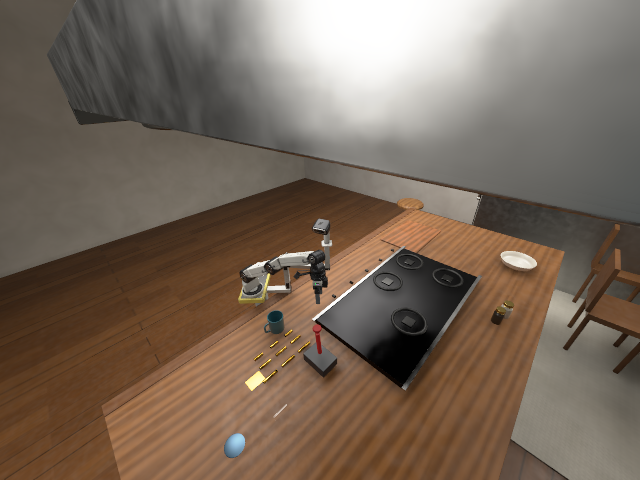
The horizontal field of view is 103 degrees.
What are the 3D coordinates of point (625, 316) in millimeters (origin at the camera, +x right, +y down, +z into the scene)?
(2441, 611, 2031)

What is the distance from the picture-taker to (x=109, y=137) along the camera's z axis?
384.4 cm

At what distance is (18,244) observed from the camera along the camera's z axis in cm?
354.7

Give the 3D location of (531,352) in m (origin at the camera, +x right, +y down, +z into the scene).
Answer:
(1.074, 0.571, 1.291)

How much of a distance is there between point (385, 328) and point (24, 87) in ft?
16.265

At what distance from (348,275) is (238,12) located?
1.802 metres

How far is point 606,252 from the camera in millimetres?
2543

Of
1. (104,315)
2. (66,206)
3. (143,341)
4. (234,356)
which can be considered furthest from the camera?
(66,206)

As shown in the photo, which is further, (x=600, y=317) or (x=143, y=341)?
(x=143, y=341)

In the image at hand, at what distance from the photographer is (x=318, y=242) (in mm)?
4066

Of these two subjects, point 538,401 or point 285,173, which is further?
point 285,173

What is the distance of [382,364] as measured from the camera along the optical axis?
1.226 metres

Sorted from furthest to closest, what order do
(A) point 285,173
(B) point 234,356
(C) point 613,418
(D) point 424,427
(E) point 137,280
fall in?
1. (A) point 285,173
2. (E) point 137,280
3. (C) point 613,418
4. (B) point 234,356
5. (D) point 424,427

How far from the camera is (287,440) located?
39.45 inches

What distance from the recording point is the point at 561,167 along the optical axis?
60mm

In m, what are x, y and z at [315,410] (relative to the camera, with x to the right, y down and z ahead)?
(-0.019, 0.732, 1.092)

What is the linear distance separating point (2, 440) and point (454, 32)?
331.3 centimetres

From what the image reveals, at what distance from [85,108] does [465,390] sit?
1606 millimetres

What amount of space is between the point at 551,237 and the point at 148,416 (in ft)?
12.447

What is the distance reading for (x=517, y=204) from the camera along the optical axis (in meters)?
2.907

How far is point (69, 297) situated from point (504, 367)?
442.7 cm

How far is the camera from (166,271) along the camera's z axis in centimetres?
353.7

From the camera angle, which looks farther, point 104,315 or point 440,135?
point 104,315
